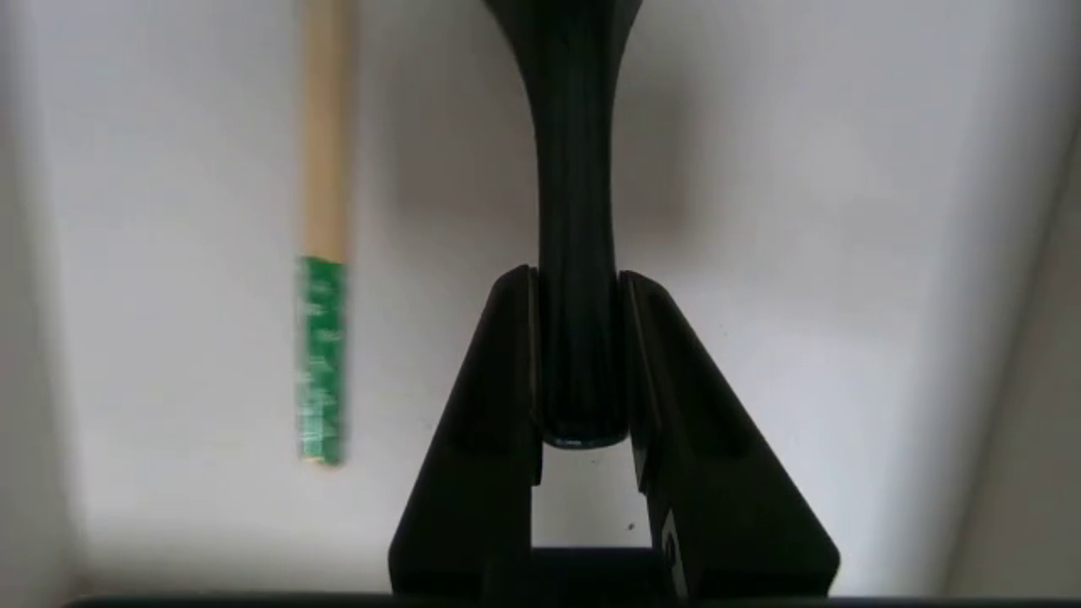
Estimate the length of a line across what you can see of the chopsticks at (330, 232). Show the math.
Actual size ≈ 1.7 cm
Opposite edges: (300, 232), (348, 233)
Apparent size = √((348 − 300)² + (233 − 232)²) = 48 px
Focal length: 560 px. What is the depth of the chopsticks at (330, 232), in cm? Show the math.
Distance from the camera = focal length × actual size ÷ apparent size = 560 × 1.7 ÷ 48 = 19.8 cm
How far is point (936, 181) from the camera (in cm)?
17.9
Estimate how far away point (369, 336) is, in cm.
20.7
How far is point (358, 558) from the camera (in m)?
0.224
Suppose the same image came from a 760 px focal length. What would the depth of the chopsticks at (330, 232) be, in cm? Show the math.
Distance from the camera = focal length × actual size ÷ apparent size = 760 × 1.7 ÷ 48 = 26.9 cm
